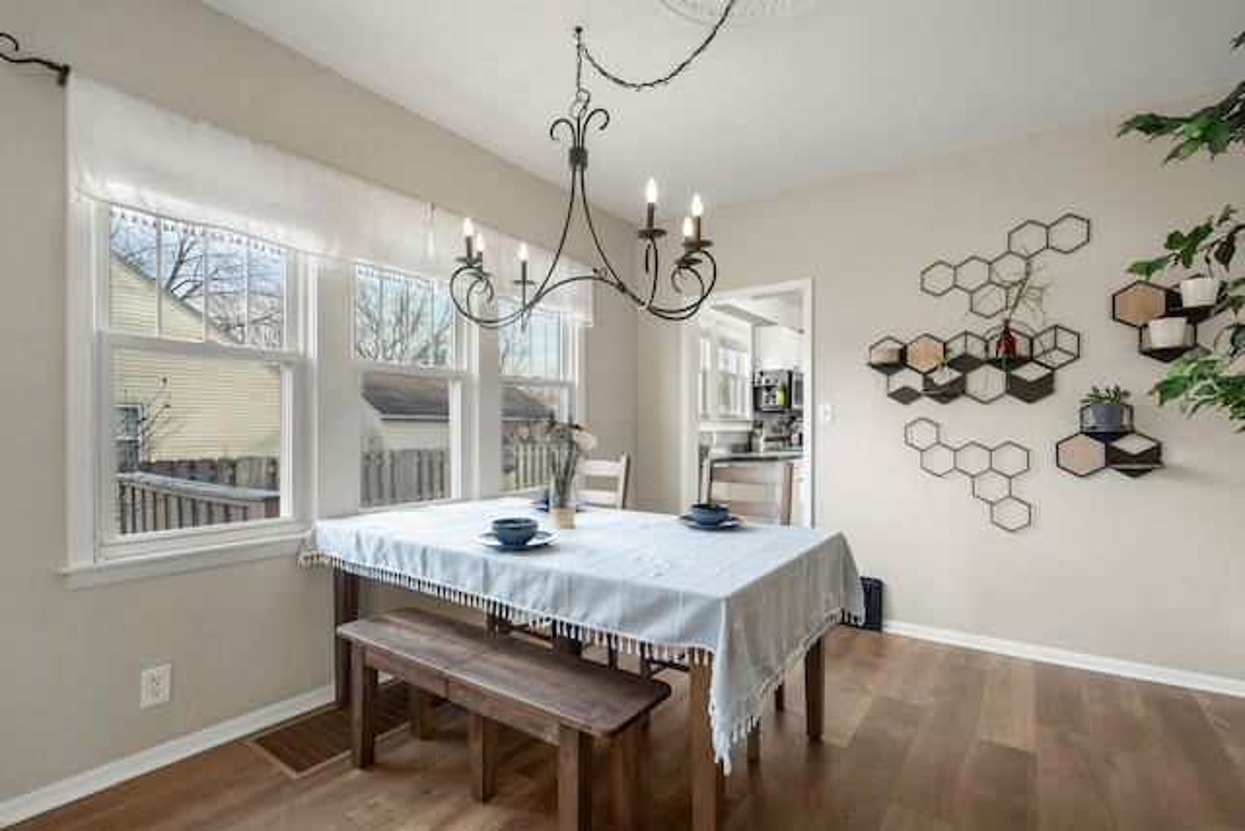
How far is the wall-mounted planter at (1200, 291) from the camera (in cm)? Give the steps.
Endpoints: (1179, 289), (1220, 289)
Physical size ≈ 17.6 cm
Size in pixels = 1220 - 1179 = 41 px
Focal length ≈ 580 px
Depth = focal length · physical size / size in pixels = 580 · 17.6 / 41 = 249.0 cm
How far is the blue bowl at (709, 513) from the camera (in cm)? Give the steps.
Endpoints: (689, 514), (729, 514)
Physical size ≈ 14.9 cm
Size in pixels = 729 - 689 = 40 px
Depth = focal length · physical size / size in pixels = 580 · 14.9 / 40 = 216.1 cm
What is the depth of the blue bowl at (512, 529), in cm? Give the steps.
Endpoints: (491, 530), (538, 530)
Physical size ≈ 15.4 cm
Size in pixels = 538 - 491 = 47 px
Depth = focal length · physical size / size in pixels = 580 · 15.4 / 47 = 190.0 cm
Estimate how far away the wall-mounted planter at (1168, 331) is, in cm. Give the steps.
Endpoints: (1146, 329), (1189, 329)
Physical size ≈ 18.6 cm
Size in pixels = 1189 - 1146 = 43 px
Depth = focal length · physical size / size in pixels = 580 · 18.6 / 43 = 250.9 cm
